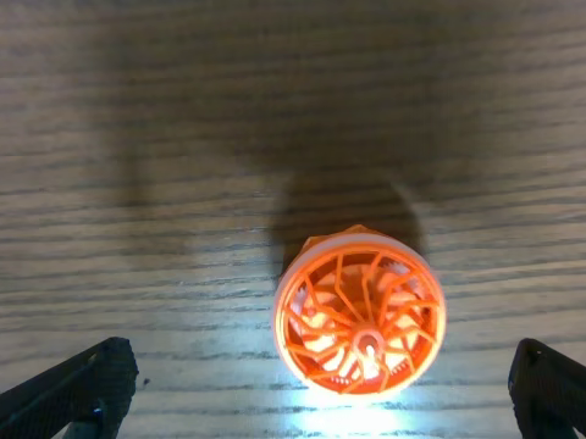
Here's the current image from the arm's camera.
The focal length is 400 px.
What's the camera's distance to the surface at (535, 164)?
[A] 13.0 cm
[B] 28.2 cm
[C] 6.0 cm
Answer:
[A] 13.0 cm
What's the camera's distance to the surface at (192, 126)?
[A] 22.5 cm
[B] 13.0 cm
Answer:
[B] 13.0 cm
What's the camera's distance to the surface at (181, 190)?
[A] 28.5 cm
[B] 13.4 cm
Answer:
[B] 13.4 cm
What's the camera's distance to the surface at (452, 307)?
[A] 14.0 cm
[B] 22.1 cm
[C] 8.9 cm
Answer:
[A] 14.0 cm
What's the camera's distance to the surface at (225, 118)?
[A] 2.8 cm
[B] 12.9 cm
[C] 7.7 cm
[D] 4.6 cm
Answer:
[B] 12.9 cm
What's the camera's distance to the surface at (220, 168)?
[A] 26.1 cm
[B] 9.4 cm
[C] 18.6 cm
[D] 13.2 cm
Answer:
[D] 13.2 cm
